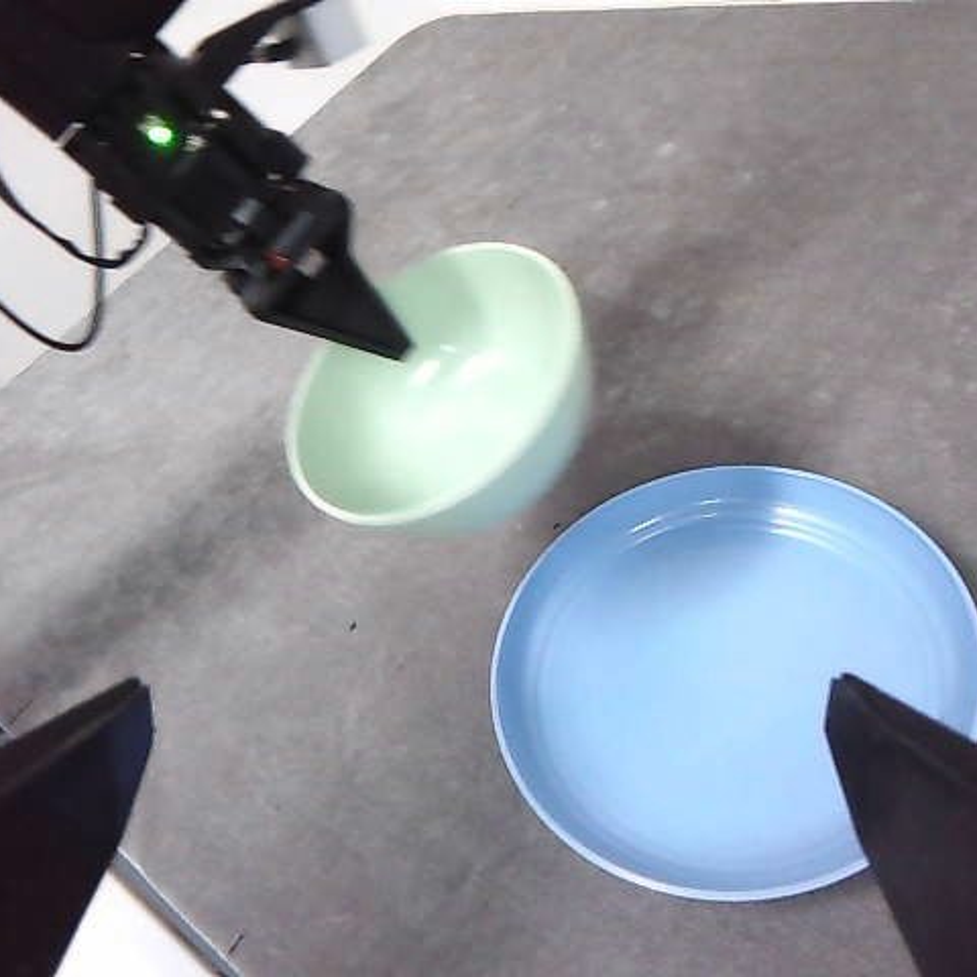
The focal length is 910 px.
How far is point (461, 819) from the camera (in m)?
0.40
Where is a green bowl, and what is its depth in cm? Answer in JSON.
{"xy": [440, 399], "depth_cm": 45.7}
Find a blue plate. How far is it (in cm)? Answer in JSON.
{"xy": [735, 682], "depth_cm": 39.5}
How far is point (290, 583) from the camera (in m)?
0.53
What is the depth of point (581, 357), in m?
0.37
